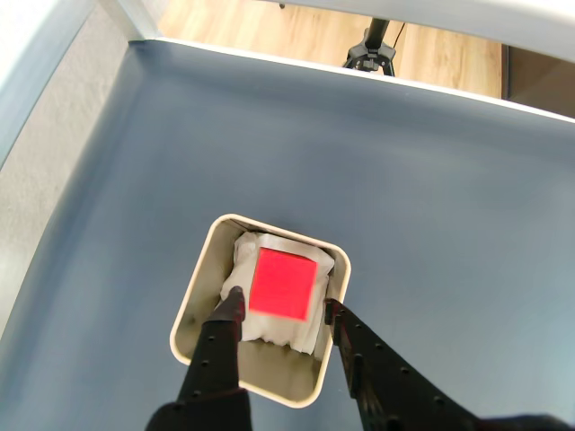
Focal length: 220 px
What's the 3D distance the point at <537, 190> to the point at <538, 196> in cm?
Around 0.5 cm.
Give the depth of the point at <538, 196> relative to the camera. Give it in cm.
Around 20.0 cm.
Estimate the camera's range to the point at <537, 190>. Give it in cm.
Around 20.1 cm.
